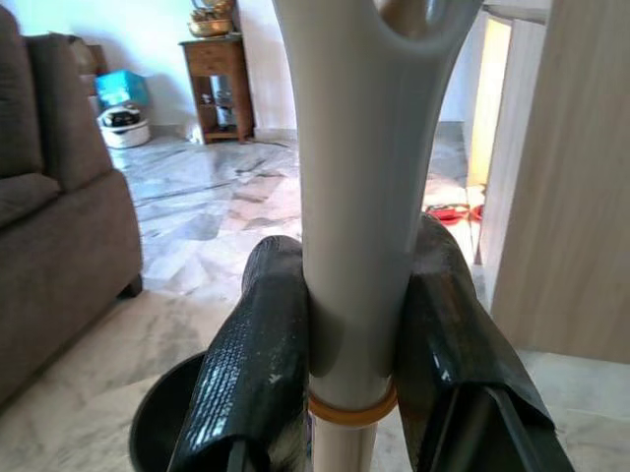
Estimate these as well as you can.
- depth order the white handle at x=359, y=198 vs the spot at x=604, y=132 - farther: spot at x=604, y=132
